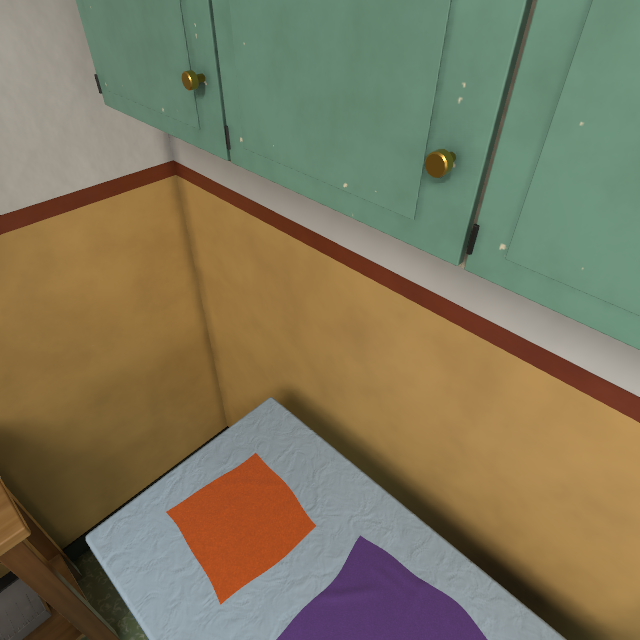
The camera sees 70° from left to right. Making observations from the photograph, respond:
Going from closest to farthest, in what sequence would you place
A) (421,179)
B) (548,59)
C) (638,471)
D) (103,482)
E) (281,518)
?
(548,59), (421,179), (638,471), (281,518), (103,482)

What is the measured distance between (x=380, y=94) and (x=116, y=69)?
0.520m

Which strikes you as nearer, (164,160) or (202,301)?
(164,160)

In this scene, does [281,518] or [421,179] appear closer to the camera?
[421,179]

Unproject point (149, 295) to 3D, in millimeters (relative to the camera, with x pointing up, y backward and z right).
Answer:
(73, -1356, -511)

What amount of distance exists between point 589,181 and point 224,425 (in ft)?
6.062

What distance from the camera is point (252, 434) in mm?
1070

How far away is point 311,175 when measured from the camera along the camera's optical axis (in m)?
0.516

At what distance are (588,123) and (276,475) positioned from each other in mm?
878

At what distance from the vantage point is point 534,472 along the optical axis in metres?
0.825

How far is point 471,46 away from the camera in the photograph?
335mm

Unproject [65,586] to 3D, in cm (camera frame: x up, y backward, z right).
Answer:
(-67.1, -113.8, -64.1)

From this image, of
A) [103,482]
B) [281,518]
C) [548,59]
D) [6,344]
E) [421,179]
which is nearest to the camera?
[548,59]

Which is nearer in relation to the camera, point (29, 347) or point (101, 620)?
point (29, 347)

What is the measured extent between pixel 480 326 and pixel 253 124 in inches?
18.63

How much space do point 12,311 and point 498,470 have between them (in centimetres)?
115.1

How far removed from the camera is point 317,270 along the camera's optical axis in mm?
992

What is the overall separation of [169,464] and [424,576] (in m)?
1.265

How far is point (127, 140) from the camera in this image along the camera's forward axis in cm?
109.4

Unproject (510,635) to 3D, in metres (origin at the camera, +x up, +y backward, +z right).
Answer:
(-0.541, -0.774, 0.326)

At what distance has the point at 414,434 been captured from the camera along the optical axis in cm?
103.1

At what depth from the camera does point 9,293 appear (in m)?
1.060

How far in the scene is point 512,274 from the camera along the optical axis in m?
0.401
